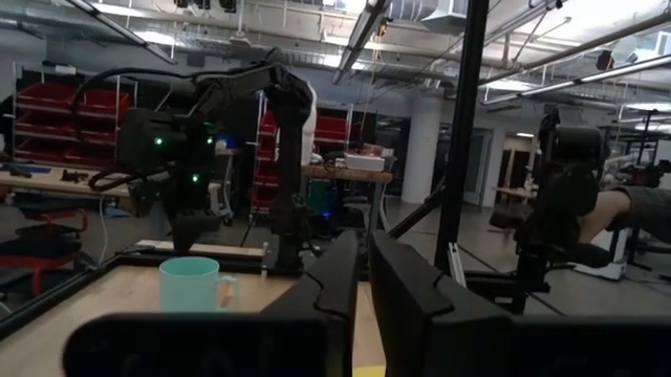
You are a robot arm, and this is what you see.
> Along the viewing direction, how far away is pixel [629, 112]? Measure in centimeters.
459 cm
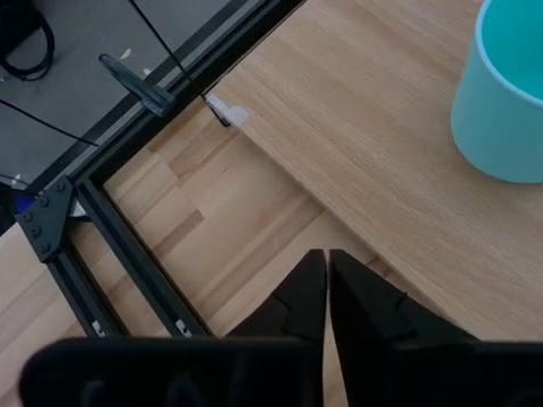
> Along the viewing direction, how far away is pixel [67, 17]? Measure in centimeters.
183 cm
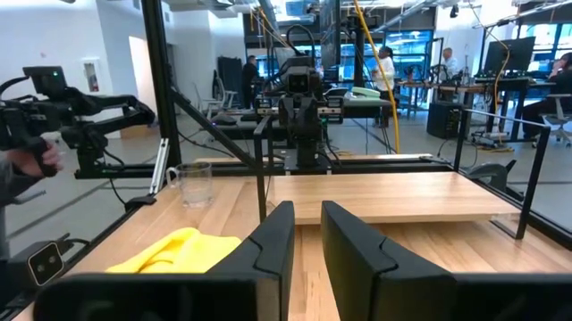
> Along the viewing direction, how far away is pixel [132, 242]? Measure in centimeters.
45 cm
